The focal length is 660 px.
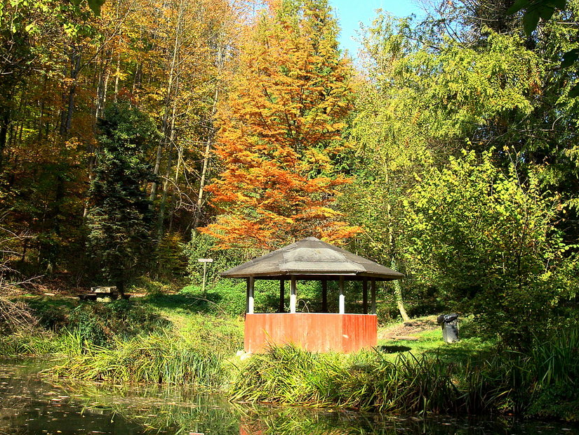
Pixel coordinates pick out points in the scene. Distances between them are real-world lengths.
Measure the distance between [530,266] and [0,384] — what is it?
941 cm

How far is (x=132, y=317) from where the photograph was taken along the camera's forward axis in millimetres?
18002

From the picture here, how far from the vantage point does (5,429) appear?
26.7ft

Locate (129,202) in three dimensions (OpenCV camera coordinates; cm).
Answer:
(-538, -50, 2266)

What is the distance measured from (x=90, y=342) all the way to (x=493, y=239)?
28.9ft

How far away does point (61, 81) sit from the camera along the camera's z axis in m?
24.5

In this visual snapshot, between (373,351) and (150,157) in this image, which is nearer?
(373,351)

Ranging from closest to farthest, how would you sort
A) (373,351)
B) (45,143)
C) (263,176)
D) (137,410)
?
(137,410)
(373,351)
(263,176)
(45,143)

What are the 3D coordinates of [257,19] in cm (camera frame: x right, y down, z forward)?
(-155, -959, 3214)

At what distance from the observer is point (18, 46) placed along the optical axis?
58.2ft

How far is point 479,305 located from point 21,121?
23170 millimetres

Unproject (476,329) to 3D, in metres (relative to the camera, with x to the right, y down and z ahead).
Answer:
(3.67, 2.18, 12.78)

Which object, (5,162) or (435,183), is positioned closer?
(435,183)

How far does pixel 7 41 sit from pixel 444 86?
455 inches

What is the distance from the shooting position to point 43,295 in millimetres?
22344

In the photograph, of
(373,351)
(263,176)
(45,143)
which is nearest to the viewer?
(373,351)

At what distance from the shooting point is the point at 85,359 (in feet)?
46.2

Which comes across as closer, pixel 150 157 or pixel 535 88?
pixel 535 88

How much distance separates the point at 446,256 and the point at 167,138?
66.0 feet

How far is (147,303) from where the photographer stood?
74.2ft

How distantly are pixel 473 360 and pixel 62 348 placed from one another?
9.55m

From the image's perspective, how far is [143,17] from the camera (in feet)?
90.5

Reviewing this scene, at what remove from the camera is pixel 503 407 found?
990 centimetres
